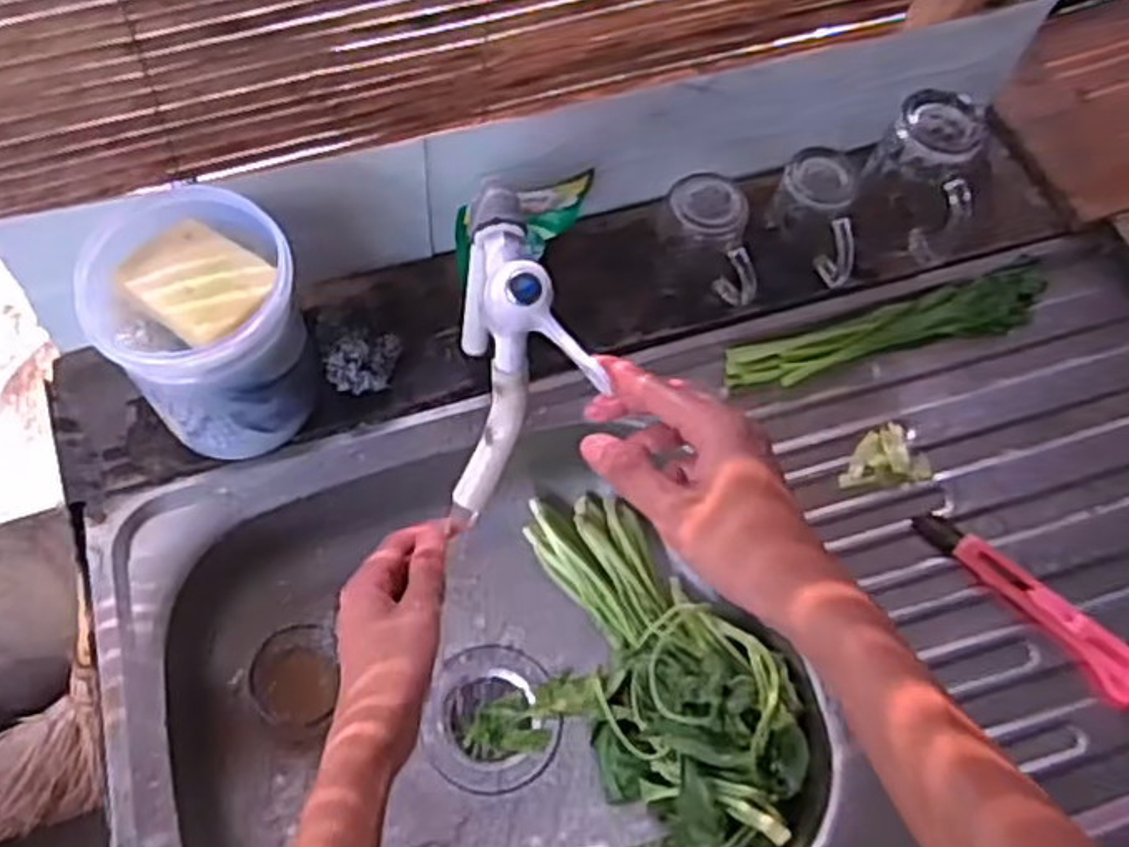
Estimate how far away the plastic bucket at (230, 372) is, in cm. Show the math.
Edge pixels: (206, 184), (206, 458)
Actual size: about 19.1 cm
Size in the image = 458 - 184 = 274 px
Focal length: about 1010 px
Depth = focal length * actual size / size in the image = 1010 * 19.1 / 274 = 70.4 cm
